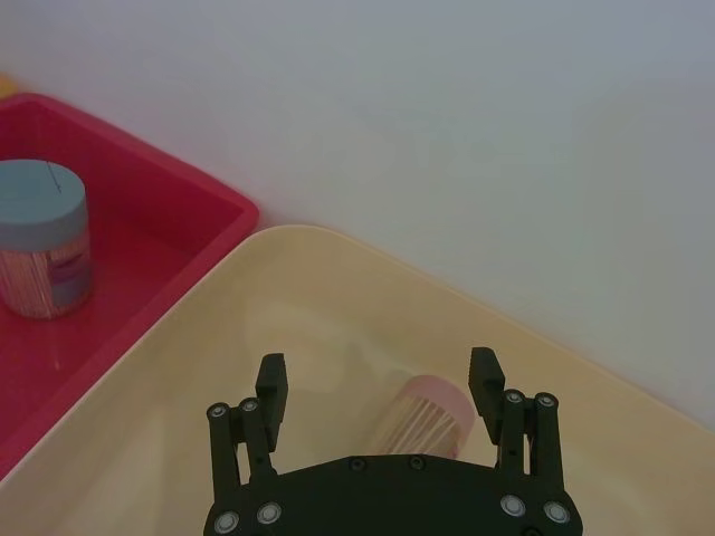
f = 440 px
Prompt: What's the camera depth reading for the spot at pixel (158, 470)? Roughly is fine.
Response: The depth of the spot at pixel (158, 470) is 9 inches.

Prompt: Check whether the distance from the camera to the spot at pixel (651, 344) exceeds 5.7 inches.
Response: yes

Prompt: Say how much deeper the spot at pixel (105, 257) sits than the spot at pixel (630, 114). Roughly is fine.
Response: The camera's distance to the spot at pixel (105, 257) is greater than its distance to the spot at pixel (630, 114) by 4 inches.

